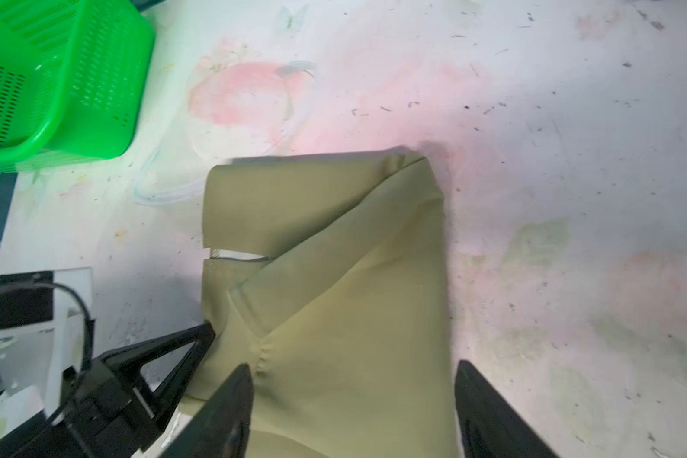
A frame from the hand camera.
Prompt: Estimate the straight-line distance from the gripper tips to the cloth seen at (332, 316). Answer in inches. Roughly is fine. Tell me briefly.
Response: Estimated at 6 inches.

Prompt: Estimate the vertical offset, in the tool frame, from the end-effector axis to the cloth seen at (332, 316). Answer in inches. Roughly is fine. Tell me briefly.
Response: It's 4 inches down.

